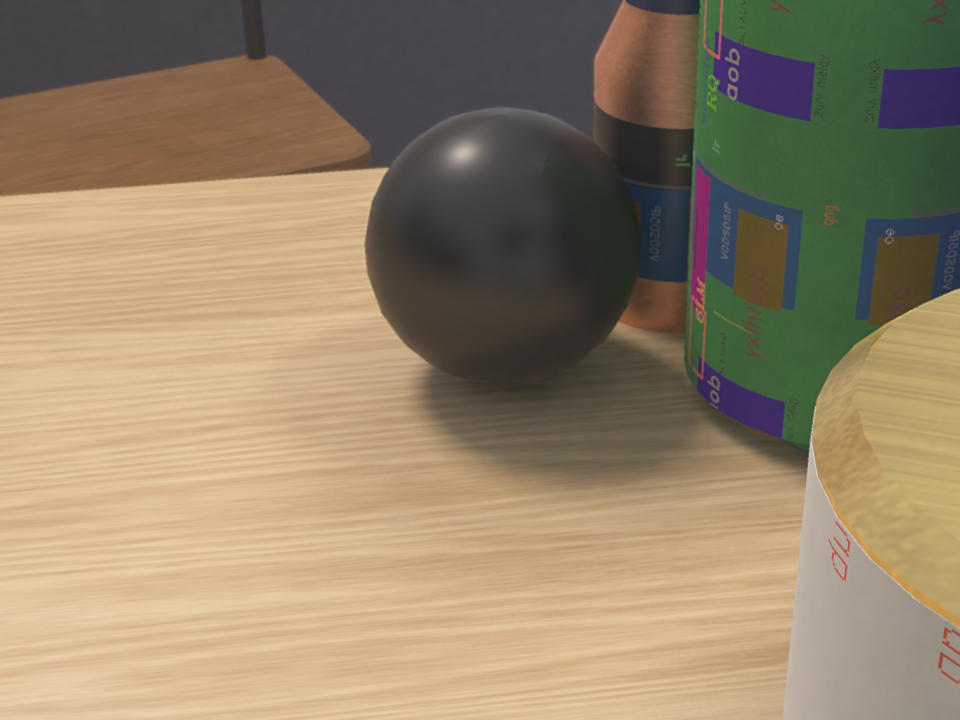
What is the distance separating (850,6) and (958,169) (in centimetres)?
4.1

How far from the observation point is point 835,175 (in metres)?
0.29

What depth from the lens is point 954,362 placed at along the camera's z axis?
151 millimetres

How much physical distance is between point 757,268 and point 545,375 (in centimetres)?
6.0

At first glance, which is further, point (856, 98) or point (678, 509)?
point (678, 509)

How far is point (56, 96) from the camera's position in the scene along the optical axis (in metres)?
1.95

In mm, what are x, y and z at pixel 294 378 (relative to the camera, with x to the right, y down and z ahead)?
(-47, 5, 365)

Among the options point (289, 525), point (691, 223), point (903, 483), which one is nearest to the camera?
point (903, 483)

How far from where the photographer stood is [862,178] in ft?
0.94

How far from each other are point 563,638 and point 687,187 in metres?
0.13

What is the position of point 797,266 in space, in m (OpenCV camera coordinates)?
(0.066, -0.019, 0.302)

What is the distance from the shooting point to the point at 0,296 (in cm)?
40.8

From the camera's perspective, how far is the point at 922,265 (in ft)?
0.97

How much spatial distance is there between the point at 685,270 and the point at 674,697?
13.4 cm

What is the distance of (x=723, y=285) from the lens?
0.32m

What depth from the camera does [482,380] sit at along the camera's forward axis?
34.3 centimetres

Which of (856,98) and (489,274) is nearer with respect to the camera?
(856,98)

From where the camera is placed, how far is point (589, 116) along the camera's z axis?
10.035 feet

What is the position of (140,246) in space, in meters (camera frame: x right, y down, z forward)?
(-0.101, -0.034, 0.432)

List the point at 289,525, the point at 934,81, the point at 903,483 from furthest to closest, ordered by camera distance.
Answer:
the point at 289,525 → the point at 934,81 → the point at 903,483

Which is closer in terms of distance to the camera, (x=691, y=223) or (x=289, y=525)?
(x=289, y=525)

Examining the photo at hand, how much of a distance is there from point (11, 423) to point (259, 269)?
0.303 feet

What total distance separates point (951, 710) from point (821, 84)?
176 millimetres
